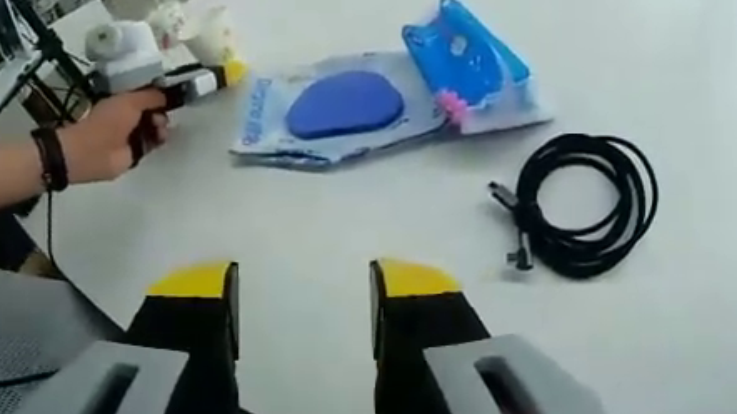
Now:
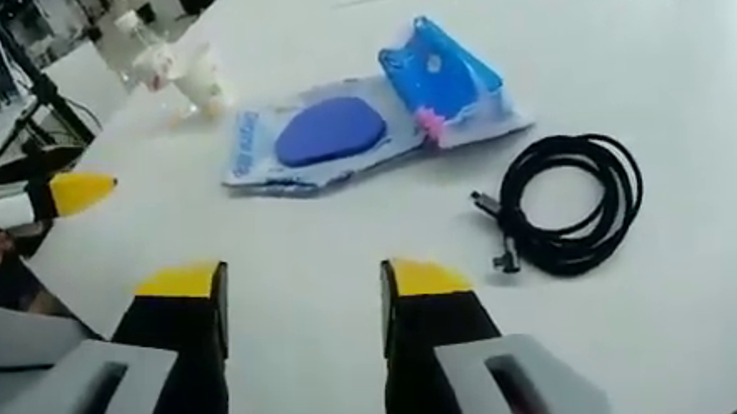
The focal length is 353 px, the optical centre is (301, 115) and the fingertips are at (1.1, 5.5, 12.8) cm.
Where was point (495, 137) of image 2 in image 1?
[516, 127]
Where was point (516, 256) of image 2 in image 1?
[529, 253]
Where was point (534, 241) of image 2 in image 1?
[548, 239]
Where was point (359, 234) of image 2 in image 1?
[370, 215]
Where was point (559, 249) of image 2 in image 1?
[571, 250]
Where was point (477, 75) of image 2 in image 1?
[504, 63]
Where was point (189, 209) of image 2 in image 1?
[194, 177]
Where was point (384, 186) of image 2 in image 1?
[399, 166]
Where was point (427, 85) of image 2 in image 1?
[450, 68]
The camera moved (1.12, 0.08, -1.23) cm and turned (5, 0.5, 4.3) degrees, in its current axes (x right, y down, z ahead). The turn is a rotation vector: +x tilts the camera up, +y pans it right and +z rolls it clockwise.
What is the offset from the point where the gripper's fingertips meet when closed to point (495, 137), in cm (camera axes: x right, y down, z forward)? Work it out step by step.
Same point in image 1: (516, 127)
Lens distortion: too large to triangulate
Estimated depth ≈ 25.7 cm
Right of the camera ≈ 15.8 cm
Down from the camera ≈ 1.8 cm
From the fingertips = (right, down, depth) - fingertips = (15.8, 1.8, 25.7) - (1.1, 5.5, 12.8) = (14.7, -3.7, 12.9) cm
Is that point where the fingertips would close? no
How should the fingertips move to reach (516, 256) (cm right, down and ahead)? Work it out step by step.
Same point in image 1: (529, 253)
Lens distortion: too large to triangulate
Estimated depth ≈ 17.5 cm
Right of the camera ≈ 13.2 cm
Down from the camera ≈ 8.7 cm
From the fingertips = (right, down, depth) - fingertips = (13.2, 8.7, 17.5) - (1.1, 5.5, 12.8) = (12.1, 3.2, 4.7) cm
Is that point where the fingertips would close? no
